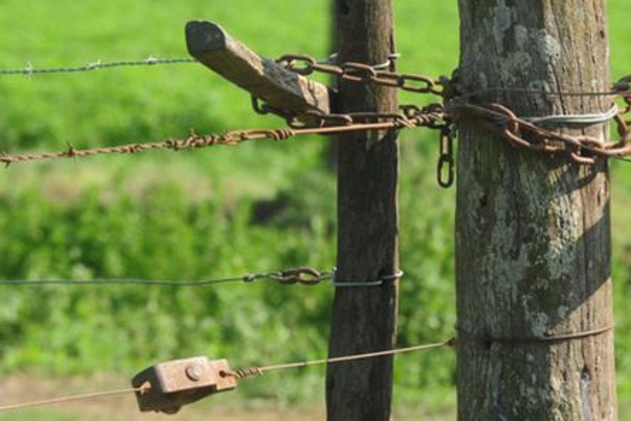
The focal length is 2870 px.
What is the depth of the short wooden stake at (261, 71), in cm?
652.7
